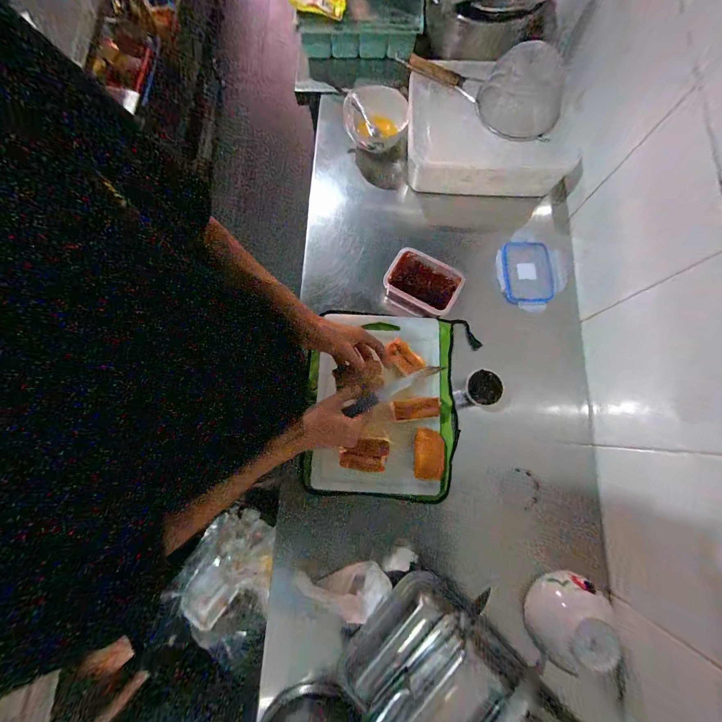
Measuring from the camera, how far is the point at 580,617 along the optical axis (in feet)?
1.62

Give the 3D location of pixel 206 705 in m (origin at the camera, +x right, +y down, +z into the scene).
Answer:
(-0.337, 0.749, 0.670)

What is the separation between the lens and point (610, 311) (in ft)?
2.59

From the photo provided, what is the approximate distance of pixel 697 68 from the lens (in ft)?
2.01

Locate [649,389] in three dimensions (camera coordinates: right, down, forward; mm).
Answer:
(688, 68, 734)

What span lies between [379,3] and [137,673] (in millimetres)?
1798

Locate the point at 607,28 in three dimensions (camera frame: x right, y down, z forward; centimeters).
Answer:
(52.7, -71.0, 65.8)

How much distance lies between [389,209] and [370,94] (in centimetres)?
26.4

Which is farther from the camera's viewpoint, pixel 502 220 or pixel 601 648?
pixel 502 220

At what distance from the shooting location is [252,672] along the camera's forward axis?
0.71 metres

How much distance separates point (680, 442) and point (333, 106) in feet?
3.74

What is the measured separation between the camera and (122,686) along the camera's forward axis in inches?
30.51

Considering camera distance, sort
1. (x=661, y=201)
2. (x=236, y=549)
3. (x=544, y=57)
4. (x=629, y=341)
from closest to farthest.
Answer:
(x=661, y=201) → (x=544, y=57) → (x=629, y=341) → (x=236, y=549)

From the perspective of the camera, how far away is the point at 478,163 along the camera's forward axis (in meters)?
0.66

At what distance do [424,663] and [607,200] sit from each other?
0.90 m

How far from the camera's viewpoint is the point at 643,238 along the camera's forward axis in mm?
600

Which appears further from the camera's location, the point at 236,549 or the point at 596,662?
the point at 236,549

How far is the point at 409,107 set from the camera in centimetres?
67.9

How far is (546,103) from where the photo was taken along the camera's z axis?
2.149 feet

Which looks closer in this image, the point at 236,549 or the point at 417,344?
the point at 417,344

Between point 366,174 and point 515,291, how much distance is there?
466 mm

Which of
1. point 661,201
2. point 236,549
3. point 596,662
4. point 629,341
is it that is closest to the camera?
point 596,662

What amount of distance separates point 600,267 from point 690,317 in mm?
245
